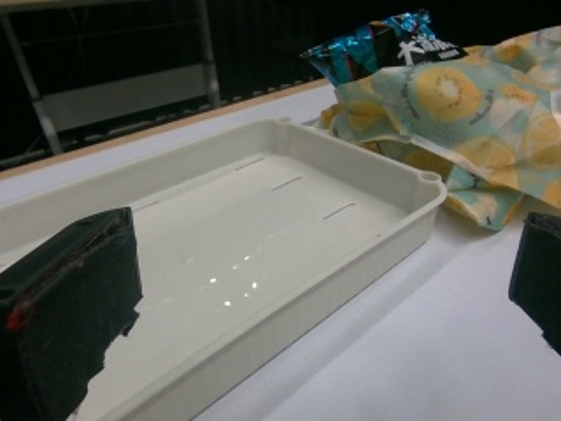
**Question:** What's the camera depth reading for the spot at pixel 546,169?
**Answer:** The camera is 0.260 m from the spot at pixel 546,169.

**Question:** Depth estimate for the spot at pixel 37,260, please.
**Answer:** Approximately 0.067 m.

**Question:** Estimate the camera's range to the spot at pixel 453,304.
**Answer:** That's 0.224 m.

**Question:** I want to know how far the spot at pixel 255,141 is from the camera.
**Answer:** I'd estimate 0.387 m.

